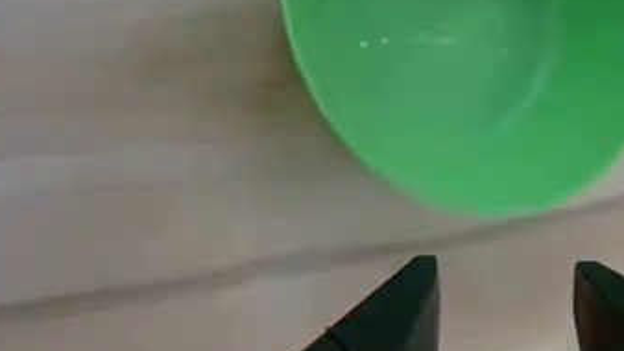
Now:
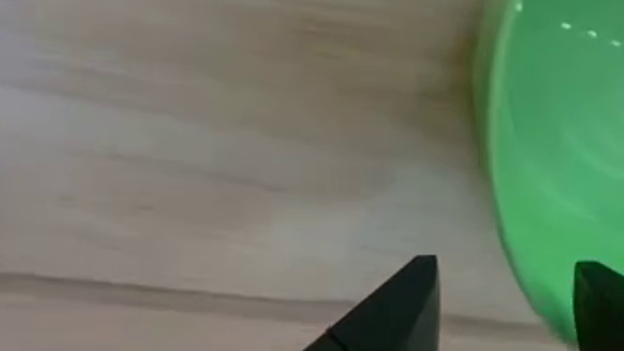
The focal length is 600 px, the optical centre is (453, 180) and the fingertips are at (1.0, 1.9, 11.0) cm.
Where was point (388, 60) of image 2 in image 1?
[227, 66]
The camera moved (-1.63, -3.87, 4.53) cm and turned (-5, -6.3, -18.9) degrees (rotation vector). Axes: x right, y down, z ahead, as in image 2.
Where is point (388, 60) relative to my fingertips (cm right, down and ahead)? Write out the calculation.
Same point in image 1: (227, 66)
Lens distortion: small
Corrected for the turn = (227, 66) rotated by (5, 6.3, 18.9) degrees = (350, -41)
Shift in y = -41 - 60 = -101 px
Pixels from centre = -41 - 180 = -221 px
Depth = (focal length * move down - pixels from centre * move ahead) / shift = (600 * (-3.87) - (-221) * 4.53) / (-101) = (-2322 - (-1001.13)) / (-101) = -1320.87 / (-101) = 13.1 cm
Right of the camera = (x - centre x) * depth / focal length = (388 - 453) * 13.1 / 600 = -1.4 cm
Down from the camera = (y - centre y) * depth / focal length = (60 - 180) * 13.1 / 600 = -2.6 cm
Offset = (right, down, depth) - fingertips = (-1.4, -2.6, 13.1) - (1.0, 1.9, 11.0) = (-2.4, -4.5, 2.1) cm
Between the fingers? no
